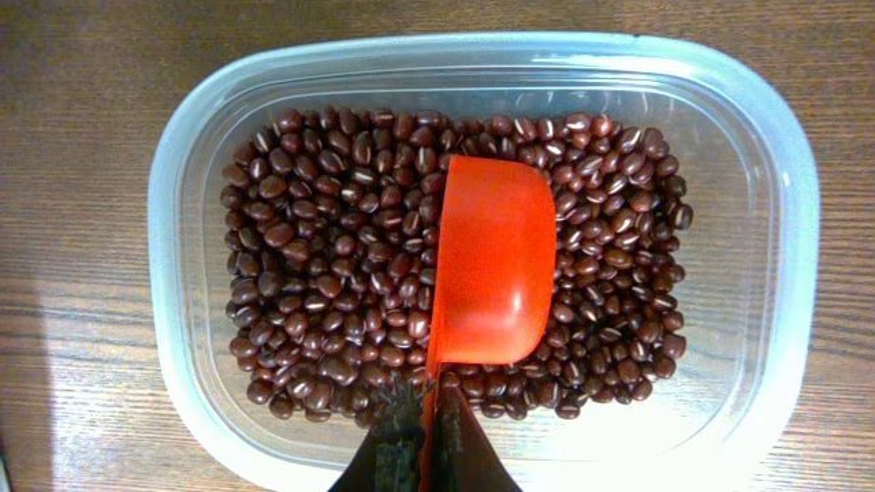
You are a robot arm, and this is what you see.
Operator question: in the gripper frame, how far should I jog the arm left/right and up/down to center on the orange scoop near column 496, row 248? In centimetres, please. right 1.5 centimetres, up 2.7 centimetres
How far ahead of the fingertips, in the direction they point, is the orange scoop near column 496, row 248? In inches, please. 1.0 inches
